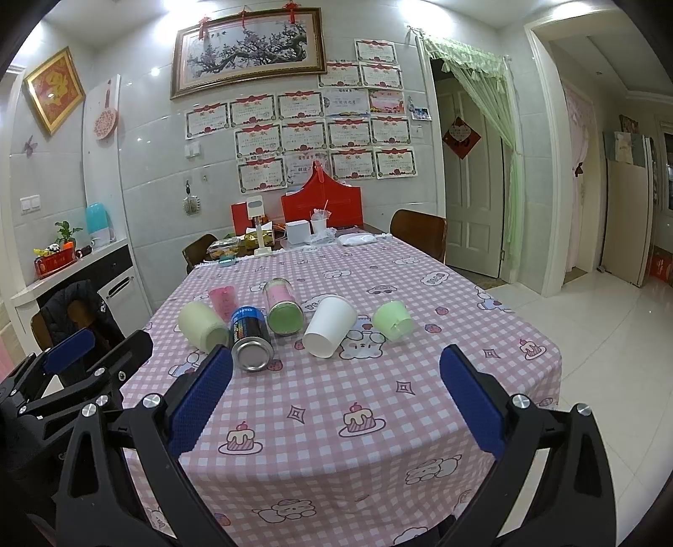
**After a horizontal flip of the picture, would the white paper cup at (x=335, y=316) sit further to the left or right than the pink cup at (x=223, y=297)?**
left

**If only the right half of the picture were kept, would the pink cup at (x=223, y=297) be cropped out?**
yes

